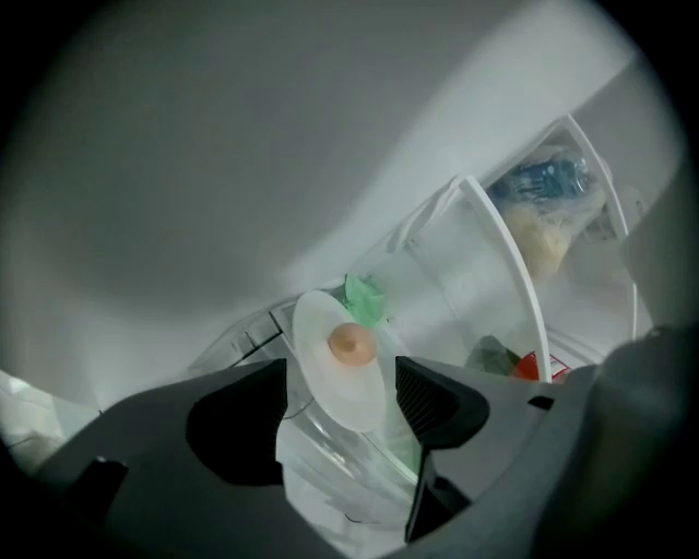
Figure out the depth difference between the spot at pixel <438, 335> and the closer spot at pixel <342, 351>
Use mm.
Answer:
Roughly 222 millimeters.
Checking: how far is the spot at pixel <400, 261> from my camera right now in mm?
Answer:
Roughly 376 millimeters.
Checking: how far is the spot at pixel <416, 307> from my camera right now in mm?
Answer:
Roughly 383 millimeters.
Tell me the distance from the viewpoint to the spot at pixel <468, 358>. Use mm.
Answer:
Roughly 366 millimeters.
